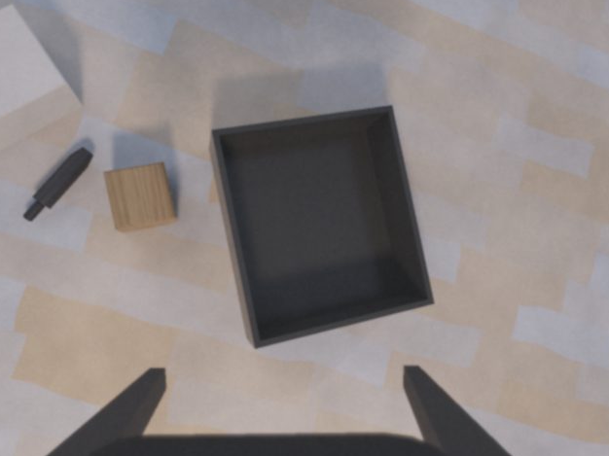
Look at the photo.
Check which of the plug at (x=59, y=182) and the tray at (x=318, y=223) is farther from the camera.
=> the tray
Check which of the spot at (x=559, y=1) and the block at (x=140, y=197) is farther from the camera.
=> the spot at (x=559, y=1)
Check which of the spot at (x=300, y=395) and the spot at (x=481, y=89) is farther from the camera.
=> the spot at (x=481, y=89)
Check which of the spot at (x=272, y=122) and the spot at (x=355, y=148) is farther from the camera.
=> the spot at (x=355, y=148)
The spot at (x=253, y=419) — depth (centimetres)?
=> 27.1 cm
